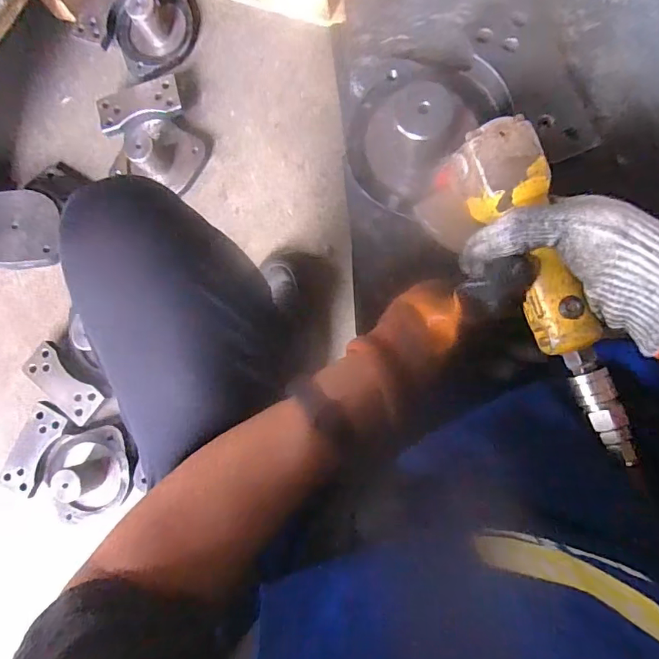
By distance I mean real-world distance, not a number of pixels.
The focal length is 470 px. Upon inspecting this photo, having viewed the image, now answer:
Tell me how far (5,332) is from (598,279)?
0.903 metres

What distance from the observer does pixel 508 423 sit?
0.299 metres

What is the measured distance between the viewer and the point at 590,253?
28.2 cm

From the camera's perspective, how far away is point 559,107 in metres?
0.397

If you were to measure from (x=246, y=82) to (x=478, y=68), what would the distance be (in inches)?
21.23

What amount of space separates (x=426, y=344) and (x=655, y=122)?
0.323 metres

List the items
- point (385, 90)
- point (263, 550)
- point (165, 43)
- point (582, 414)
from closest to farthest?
point (263, 550) → point (582, 414) → point (385, 90) → point (165, 43)

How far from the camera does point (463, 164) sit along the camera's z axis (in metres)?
0.332

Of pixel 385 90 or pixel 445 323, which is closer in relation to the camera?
pixel 445 323

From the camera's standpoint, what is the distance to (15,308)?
0.829 metres

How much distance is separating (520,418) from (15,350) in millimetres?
856

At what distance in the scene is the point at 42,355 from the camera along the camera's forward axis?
0.758 metres

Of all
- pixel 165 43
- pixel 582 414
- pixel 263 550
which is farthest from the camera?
pixel 165 43

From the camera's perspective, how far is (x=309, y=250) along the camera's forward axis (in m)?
0.775

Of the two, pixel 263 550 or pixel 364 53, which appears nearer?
pixel 263 550

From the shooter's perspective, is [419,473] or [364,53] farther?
[364,53]

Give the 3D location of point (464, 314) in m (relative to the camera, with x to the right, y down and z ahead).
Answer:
(0.089, -0.010, 0.310)

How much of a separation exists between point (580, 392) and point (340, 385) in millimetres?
155

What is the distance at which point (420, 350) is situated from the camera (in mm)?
311

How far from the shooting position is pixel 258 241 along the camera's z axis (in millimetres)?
781

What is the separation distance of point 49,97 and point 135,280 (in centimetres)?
75.7

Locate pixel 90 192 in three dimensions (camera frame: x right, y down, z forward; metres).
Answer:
(-0.152, -0.087, 0.299)

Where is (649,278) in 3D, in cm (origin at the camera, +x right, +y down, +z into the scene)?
(18.2, -2.9, 26.8)
